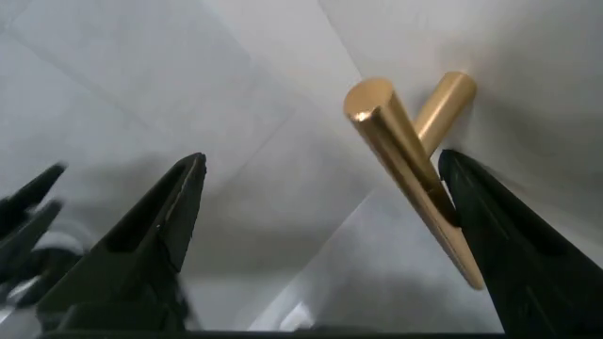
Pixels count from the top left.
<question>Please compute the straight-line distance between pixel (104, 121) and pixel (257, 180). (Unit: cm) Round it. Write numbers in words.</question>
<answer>Thirty centimetres</answer>
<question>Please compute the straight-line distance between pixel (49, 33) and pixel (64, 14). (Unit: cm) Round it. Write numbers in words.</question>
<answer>Three centimetres</answer>
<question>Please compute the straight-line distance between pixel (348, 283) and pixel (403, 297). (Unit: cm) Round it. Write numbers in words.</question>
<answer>Fourteen centimetres</answer>
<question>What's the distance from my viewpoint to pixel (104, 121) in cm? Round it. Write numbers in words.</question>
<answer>Forty-seven centimetres</answer>
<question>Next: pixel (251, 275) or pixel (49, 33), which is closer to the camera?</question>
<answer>Pixel (49, 33)</answer>
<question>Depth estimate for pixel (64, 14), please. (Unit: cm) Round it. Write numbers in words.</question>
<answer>Thirty-six centimetres</answer>
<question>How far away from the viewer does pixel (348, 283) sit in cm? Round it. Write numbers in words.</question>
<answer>Seventy-five centimetres</answer>
